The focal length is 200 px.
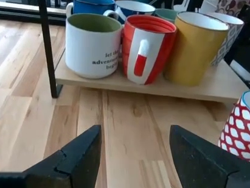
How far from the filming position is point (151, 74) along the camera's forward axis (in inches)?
13.99

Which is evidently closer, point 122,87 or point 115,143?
point 115,143

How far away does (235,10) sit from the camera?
2.656 meters

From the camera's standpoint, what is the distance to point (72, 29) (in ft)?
1.030

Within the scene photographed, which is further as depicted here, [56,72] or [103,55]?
[56,72]

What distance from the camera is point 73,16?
1.153 feet

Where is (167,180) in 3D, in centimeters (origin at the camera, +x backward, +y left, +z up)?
(-27.5, -6.0, -12.2)

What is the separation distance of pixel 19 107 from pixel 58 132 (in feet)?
0.297

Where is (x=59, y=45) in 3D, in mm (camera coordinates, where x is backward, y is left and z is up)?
(-553, 183, 136)

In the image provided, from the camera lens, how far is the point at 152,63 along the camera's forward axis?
33.2 cm

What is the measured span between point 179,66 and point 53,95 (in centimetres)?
24.3

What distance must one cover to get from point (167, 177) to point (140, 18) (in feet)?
0.896

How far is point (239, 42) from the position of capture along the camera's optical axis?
807 millimetres

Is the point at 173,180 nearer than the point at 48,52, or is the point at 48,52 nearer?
the point at 173,180

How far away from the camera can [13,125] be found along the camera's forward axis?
1.006 ft

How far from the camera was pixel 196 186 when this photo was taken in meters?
0.077

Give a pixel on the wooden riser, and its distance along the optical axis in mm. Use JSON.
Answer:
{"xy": [210, 86], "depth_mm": 412}

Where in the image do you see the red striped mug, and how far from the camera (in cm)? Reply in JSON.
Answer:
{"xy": [146, 48], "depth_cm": 30.0}

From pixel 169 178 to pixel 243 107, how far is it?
0.463 feet
